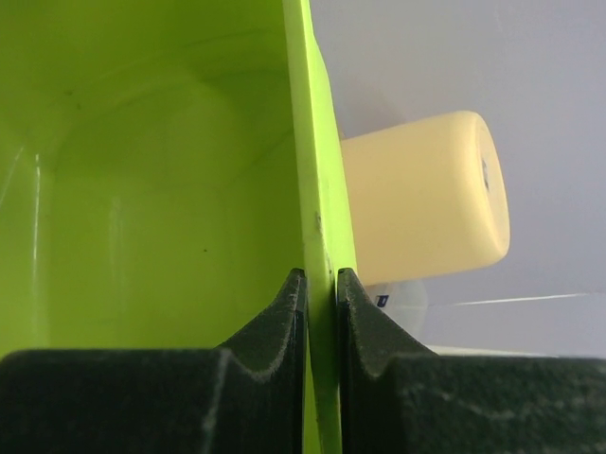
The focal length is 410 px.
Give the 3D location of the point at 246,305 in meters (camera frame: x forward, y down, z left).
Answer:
(0.206, 0.039, 0.028)

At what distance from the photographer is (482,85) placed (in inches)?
25.09

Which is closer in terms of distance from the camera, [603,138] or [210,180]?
[210,180]

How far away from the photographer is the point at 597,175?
0.633 metres

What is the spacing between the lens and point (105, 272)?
0.221 m

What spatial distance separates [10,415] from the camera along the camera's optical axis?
34 mm

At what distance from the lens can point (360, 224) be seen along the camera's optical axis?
20.58 inches

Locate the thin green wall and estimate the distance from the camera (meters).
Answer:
(107, 189), 0.232 meters

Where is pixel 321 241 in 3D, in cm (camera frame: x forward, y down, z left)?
(12.3, 0.4, -0.6)

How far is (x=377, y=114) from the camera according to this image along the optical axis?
0.732 m

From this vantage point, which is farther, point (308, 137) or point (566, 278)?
point (566, 278)

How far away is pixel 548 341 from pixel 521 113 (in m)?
0.403

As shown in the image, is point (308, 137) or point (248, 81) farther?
point (248, 81)

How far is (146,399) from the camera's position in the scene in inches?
1.30

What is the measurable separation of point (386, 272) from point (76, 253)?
41.0cm

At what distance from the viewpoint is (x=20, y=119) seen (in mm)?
244

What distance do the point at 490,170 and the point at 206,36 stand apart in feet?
1.259

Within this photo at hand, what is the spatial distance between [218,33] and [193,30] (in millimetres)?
14
